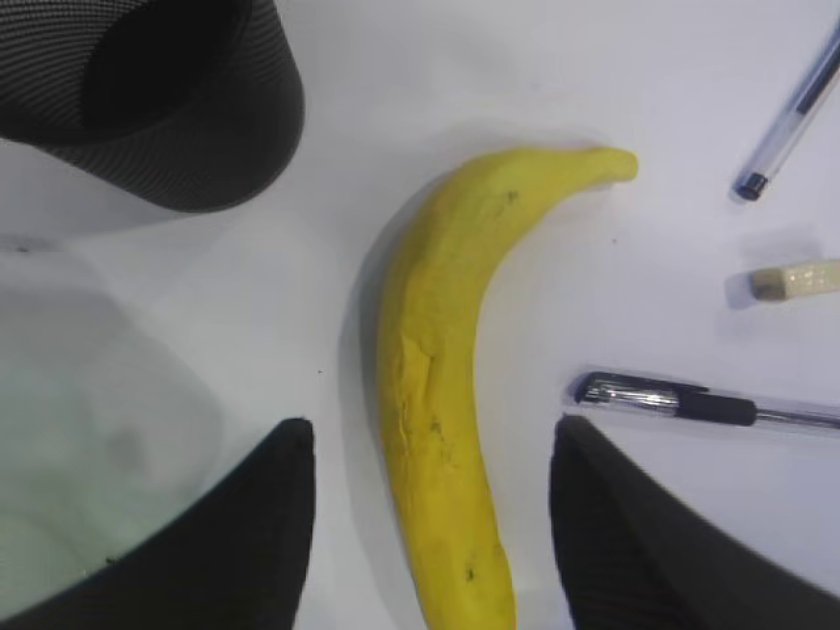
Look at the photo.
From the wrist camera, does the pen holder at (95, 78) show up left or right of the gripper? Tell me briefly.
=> Left, that's it.
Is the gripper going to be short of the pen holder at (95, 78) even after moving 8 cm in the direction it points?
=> Yes
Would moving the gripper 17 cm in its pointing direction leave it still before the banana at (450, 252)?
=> No
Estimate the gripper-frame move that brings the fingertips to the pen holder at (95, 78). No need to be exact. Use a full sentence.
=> It's 12 cm left, 6 cm up and 15 cm forward in the gripper's frame.
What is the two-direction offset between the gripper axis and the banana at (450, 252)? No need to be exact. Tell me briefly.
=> 1 cm right and 1 cm up in the gripper's frame.
